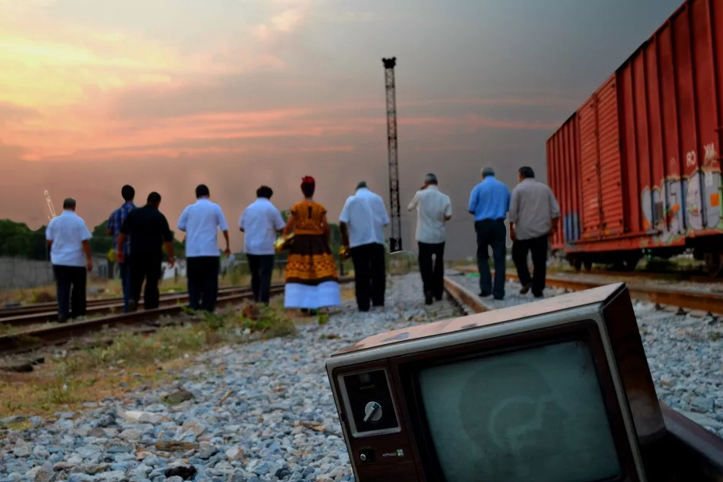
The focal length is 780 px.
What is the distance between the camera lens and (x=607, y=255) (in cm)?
1938

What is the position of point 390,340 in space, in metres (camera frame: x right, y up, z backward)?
(0.08, -0.28, -2.19)

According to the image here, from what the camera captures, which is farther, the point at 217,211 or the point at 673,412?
the point at 217,211

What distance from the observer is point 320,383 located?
18.6 feet

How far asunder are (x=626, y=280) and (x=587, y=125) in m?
4.06

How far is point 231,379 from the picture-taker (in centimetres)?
615

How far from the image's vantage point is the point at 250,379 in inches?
242

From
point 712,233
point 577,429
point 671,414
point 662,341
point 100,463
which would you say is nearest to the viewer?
point 577,429

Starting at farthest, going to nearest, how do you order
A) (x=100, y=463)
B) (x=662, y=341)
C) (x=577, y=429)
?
(x=662, y=341), (x=100, y=463), (x=577, y=429)

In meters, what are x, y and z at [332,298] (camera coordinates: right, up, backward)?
(-0.43, -0.84, -11.34)

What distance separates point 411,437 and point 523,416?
31 centimetres

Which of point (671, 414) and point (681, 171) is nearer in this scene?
point (671, 414)

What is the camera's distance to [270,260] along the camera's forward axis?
12.5 metres

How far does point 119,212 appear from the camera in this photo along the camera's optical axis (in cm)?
1251

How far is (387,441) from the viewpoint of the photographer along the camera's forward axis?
6.99 ft

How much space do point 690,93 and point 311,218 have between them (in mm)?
5849

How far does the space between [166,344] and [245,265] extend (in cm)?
2256

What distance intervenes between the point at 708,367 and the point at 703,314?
256cm

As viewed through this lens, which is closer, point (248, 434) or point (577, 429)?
point (577, 429)

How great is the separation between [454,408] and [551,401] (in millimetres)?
260

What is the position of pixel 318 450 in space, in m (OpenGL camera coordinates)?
(-0.21, -1.04, -3.85)

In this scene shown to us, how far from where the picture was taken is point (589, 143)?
17.7 meters

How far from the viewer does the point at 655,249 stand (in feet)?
48.5
